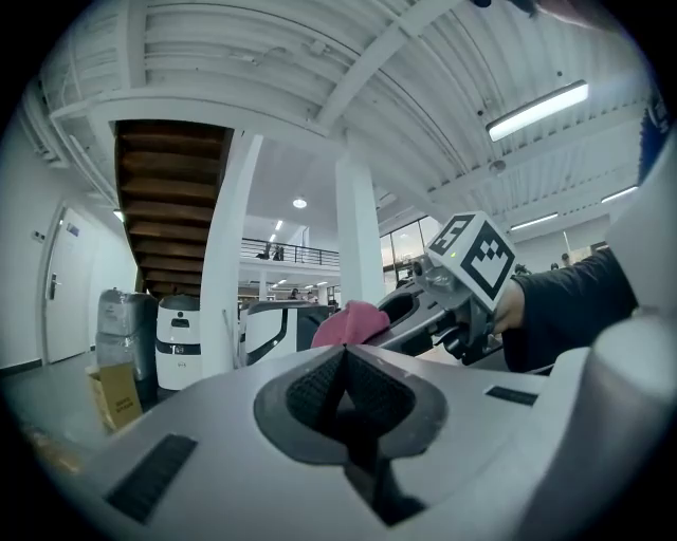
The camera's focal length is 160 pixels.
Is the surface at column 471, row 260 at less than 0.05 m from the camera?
No
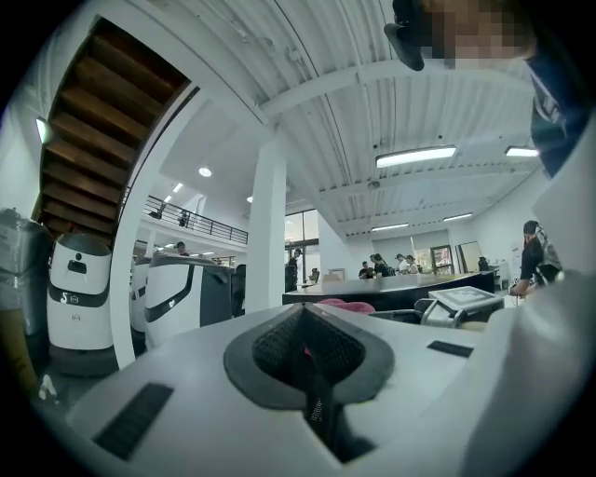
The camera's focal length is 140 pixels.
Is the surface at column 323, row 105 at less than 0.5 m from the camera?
No
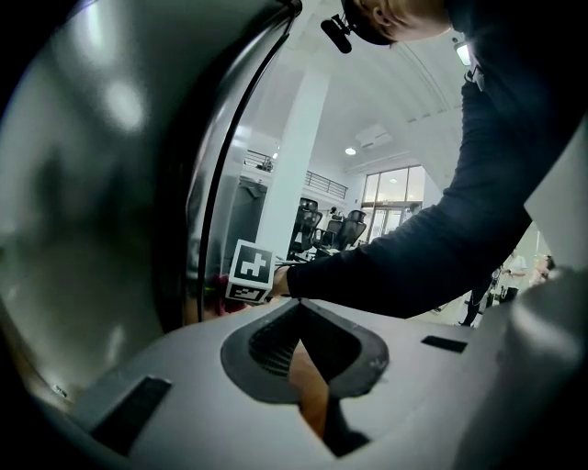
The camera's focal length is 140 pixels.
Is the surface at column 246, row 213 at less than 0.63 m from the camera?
No
